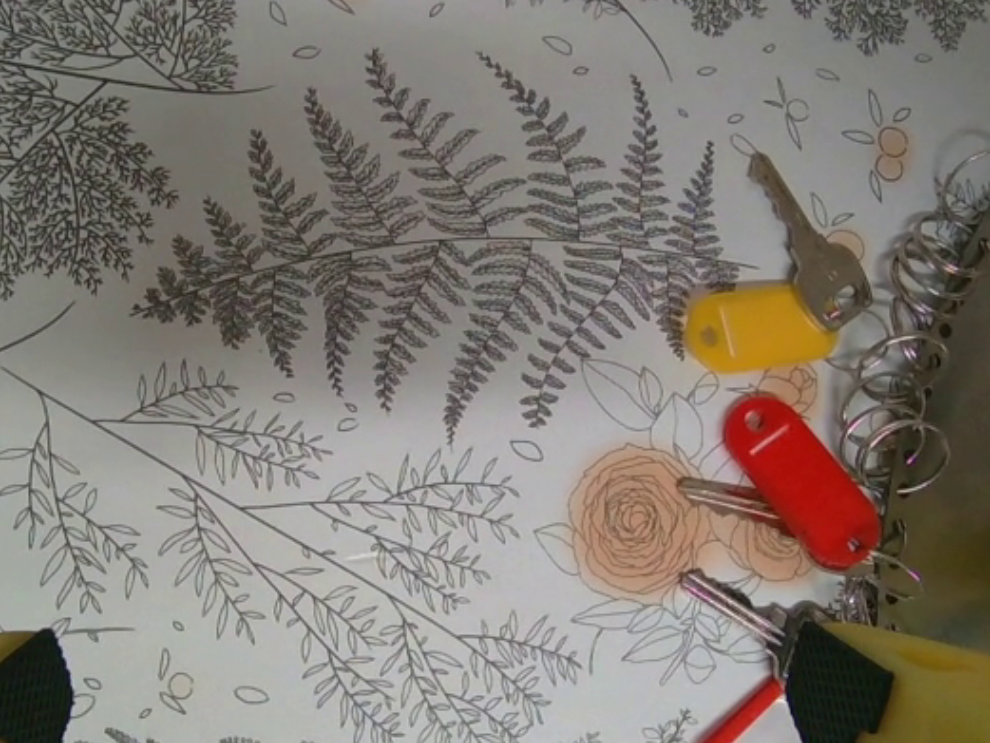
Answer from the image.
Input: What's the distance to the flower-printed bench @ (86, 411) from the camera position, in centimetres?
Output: It's about 17.5 centimetres away.
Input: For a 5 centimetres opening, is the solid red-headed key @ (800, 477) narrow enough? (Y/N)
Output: Y
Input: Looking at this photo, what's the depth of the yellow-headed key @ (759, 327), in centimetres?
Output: Maybe 19.5 centimetres.
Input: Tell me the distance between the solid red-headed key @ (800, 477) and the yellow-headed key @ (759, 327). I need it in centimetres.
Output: ~4.0 centimetres
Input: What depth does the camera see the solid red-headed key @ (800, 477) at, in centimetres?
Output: Maybe 19.0 centimetres.
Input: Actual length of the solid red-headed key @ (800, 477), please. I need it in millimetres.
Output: My estimate is 51 millimetres.
